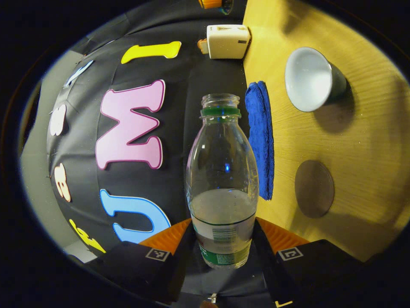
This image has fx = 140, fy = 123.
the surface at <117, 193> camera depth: 0.445 m
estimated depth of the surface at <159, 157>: 0.452 m
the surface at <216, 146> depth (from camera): 0.092 m
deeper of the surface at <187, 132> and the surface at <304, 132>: the surface at <187, 132>
